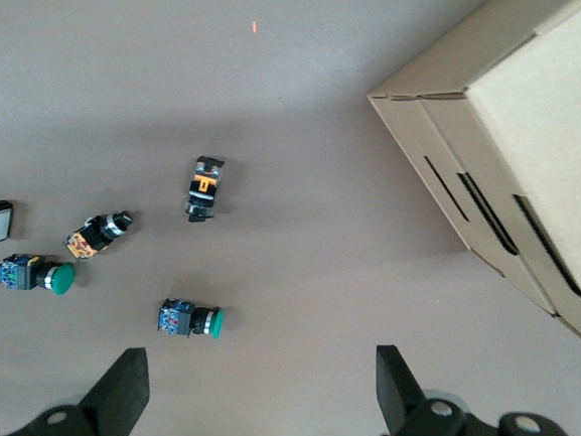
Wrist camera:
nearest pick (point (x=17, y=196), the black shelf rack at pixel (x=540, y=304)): no black shelf rack in view
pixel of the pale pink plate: no pale pink plate in view
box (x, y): (x=527, y=149)
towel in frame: no
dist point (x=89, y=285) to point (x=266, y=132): 305 millimeters
